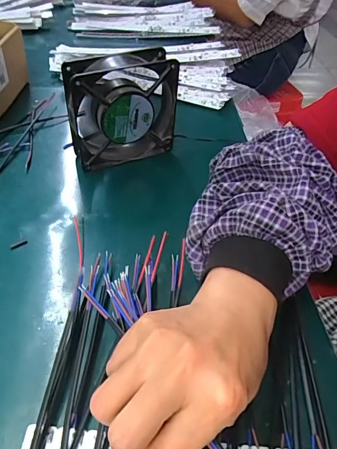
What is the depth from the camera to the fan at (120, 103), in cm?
42.5
